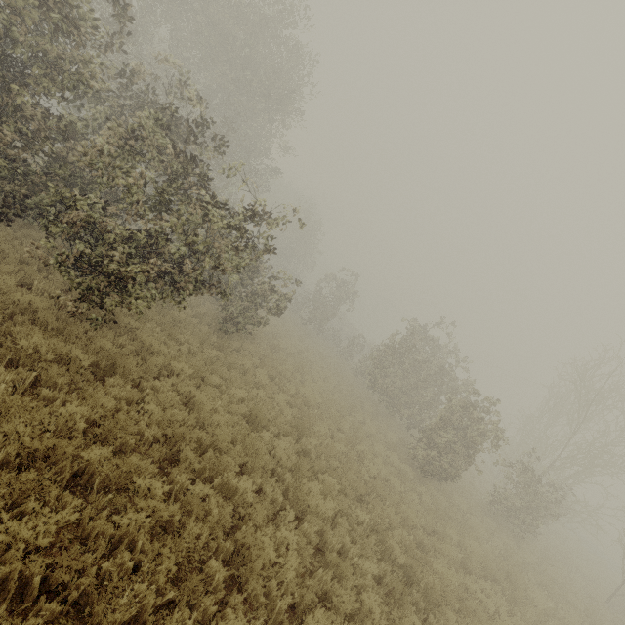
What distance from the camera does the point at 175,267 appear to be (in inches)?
312

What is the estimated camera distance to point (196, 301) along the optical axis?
1472cm

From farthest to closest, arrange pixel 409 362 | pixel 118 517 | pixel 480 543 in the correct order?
pixel 409 362, pixel 480 543, pixel 118 517

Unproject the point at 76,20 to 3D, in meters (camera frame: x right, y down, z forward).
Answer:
(-5.51, -6.83, 7.30)

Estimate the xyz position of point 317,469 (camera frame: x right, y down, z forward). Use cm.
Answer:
(15, 423, 844)

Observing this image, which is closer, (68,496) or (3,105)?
(68,496)

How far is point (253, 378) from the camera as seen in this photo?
36.8 ft

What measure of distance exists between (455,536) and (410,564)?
14.3ft

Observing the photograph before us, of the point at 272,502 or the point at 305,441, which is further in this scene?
the point at 305,441

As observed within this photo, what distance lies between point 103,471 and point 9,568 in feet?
4.99

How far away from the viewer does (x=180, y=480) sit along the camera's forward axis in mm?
5348

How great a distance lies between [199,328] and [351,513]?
8.67m

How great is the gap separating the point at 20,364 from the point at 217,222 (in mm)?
4787

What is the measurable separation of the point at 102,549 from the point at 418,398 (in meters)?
17.8

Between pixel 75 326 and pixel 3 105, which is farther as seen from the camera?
pixel 3 105

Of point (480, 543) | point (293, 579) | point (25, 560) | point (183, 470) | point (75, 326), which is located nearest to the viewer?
point (25, 560)

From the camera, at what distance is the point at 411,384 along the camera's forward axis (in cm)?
1930

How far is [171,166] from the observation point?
786 cm

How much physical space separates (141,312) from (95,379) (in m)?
1.70

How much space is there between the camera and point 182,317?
11.9 meters

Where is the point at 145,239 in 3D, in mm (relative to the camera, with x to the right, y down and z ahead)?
(-3846, -1671, 7176)
